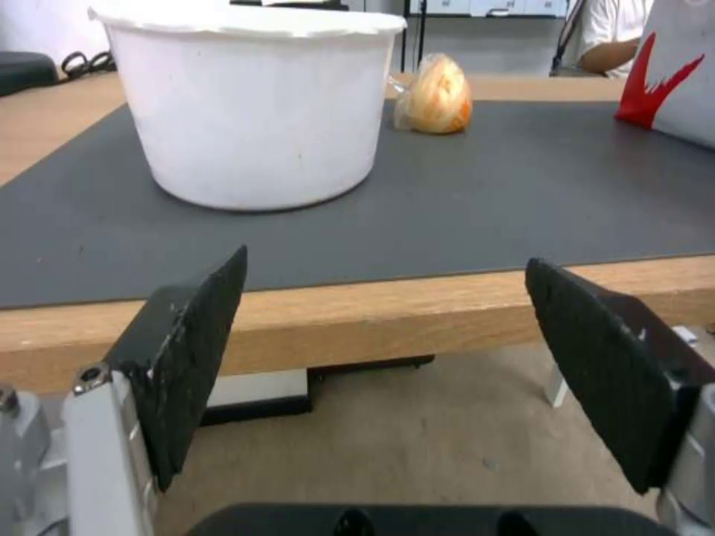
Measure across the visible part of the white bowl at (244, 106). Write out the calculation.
Physical span: about 18.1 cm
Edge pixels: (127, 100), (381, 115)
Apparent span = sqrt((381 - 127)^2 + (115 - 100)^2) = 254 px
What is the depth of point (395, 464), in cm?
105.7
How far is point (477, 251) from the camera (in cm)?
24.6
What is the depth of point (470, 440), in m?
1.12
